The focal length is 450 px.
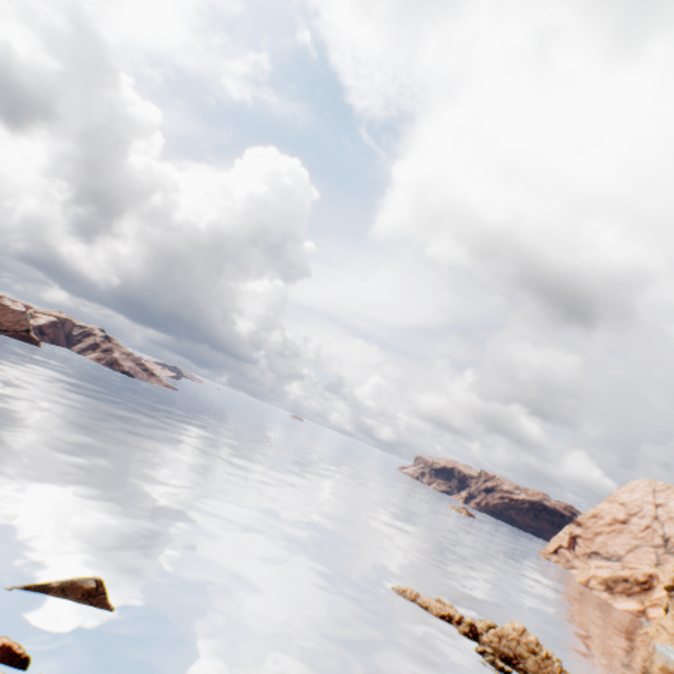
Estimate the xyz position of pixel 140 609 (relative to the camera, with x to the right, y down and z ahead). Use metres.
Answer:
(-9.13, 12.68, 20.19)

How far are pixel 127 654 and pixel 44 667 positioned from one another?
311 centimetres

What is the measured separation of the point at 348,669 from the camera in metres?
22.7

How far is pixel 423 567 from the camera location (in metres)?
50.4

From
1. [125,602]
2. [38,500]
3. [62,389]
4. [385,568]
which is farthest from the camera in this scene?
[62,389]

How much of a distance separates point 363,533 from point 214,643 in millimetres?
37614

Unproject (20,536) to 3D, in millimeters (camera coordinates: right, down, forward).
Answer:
(-16177, 10229, 22076)

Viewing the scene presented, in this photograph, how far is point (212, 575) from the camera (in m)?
26.7

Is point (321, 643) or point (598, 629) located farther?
point (598, 629)

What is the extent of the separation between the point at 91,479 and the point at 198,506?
30.2 ft

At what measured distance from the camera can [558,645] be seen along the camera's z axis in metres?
42.3

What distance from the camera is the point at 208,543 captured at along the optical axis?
3148 cm

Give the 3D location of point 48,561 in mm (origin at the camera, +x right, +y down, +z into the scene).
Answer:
(-13938, 10900, 20910)

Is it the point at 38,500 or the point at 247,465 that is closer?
the point at 38,500

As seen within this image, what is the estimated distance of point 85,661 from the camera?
15677 mm

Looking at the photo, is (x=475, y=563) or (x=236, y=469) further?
(x=475, y=563)

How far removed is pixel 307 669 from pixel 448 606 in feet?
67.9

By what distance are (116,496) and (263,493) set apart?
77.2ft

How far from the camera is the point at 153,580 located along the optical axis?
23.3 meters

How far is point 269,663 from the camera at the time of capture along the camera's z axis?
20267 millimetres

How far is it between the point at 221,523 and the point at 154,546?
9.85m

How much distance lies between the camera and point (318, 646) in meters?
23.6

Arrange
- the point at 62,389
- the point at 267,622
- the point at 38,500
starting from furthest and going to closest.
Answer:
the point at 62,389 → the point at 38,500 → the point at 267,622
